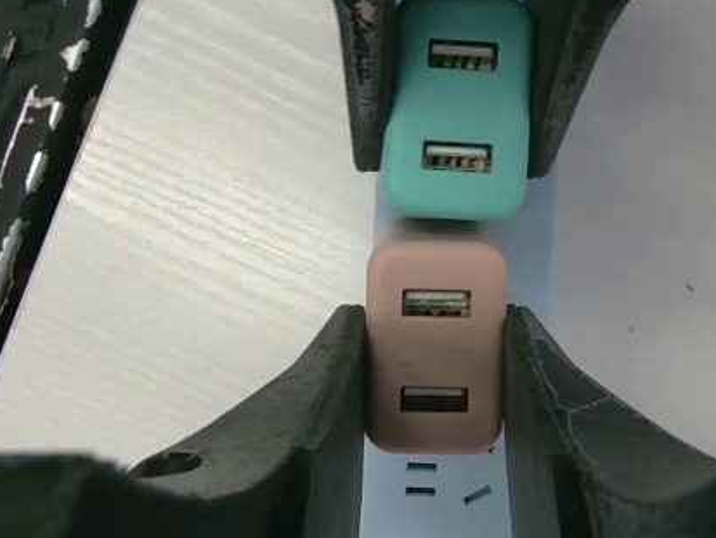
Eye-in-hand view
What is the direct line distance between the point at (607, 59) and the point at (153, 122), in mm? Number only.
126
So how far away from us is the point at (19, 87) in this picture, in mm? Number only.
212
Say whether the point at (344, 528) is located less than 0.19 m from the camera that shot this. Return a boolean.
True
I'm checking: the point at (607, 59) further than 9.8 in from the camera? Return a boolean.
False
